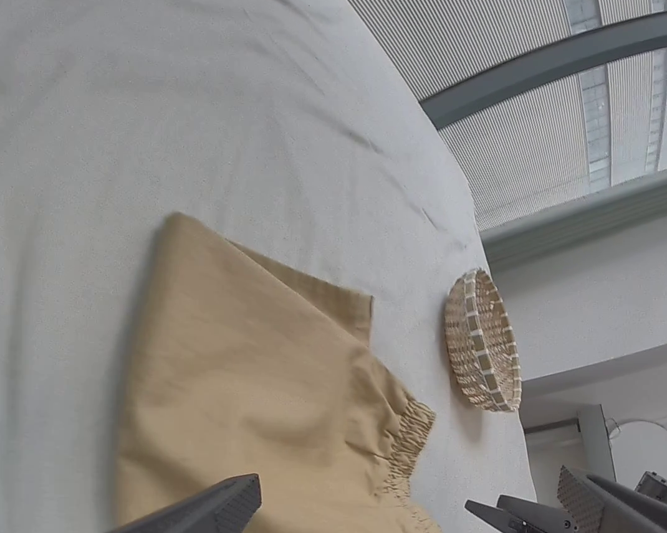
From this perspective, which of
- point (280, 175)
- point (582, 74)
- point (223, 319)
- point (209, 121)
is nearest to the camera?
point (223, 319)

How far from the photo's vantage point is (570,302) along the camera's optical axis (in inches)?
60.63

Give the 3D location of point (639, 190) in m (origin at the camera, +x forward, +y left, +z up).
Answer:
(1.215, -1.560, 0.476)

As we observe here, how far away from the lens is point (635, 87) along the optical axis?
92.9cm

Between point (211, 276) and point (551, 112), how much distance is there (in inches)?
59.79

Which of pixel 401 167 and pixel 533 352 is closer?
pixel 401 167

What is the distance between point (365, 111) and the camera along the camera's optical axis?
0.58 m

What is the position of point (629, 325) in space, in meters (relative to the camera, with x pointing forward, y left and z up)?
(1.284, -1.609, -0.276)

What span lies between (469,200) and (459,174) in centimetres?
13.5

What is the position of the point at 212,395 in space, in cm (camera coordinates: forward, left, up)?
(15.8, 6.5, -6.4)

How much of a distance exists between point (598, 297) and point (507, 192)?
2.699 ft

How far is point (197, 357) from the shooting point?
165 millimetres

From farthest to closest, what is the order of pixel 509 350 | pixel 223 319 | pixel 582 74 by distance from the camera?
1. pixel 582 74
2. pixel 509 350
3. pixel 223 319

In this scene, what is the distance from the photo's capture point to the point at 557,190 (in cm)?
146.2

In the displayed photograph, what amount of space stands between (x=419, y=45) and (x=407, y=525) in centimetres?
139.5

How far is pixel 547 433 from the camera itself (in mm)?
1729

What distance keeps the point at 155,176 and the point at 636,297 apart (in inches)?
82.60

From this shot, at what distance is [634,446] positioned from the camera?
1.34m

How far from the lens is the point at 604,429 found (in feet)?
4.49

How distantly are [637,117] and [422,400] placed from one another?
5.524 ft

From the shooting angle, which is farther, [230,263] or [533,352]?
[533,352]

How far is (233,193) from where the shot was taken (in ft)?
0.87

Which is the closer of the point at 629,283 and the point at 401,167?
the point at 401,167
